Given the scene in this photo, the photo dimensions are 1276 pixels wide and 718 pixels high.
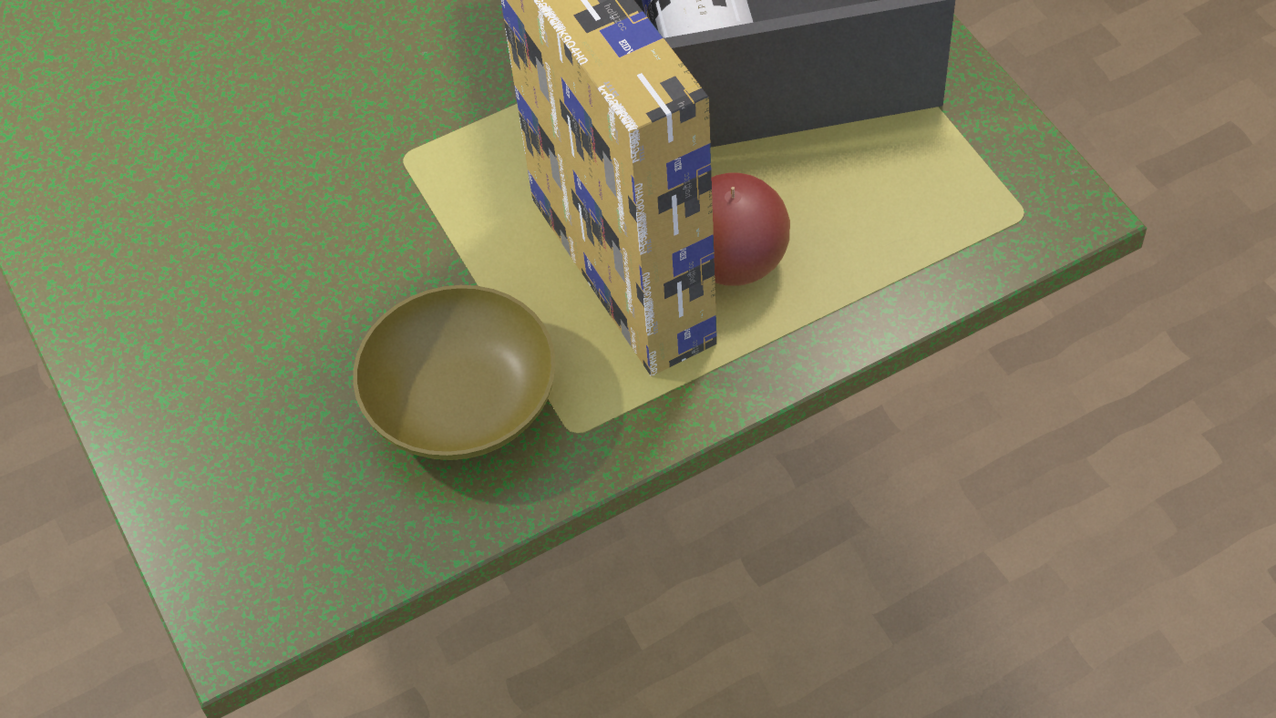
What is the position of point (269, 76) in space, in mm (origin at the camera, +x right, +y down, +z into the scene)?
(-301, -231, 1587)

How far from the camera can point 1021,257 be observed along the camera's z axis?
144.8cm

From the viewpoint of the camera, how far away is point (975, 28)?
2.532 m

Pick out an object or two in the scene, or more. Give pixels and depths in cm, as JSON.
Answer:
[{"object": "bowl", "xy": [454, 372], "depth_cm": 141.1}]

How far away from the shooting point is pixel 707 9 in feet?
4.882

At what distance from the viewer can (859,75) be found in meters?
1.482

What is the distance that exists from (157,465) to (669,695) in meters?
0.802

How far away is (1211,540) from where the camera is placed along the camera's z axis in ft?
6.908

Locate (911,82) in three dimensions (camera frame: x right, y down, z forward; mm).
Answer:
(211, -213, 1500)

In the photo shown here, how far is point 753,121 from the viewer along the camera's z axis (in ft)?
4.934

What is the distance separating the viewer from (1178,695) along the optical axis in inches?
79.12

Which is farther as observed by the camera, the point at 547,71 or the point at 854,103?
the point at 854,103

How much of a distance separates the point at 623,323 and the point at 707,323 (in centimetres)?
6.3

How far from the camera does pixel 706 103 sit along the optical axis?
1194mm

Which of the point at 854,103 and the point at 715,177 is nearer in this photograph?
the point at 715,177

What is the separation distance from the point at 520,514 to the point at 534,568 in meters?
0.791

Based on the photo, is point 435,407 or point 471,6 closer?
point 435,407

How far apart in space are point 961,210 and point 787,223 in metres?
0.149
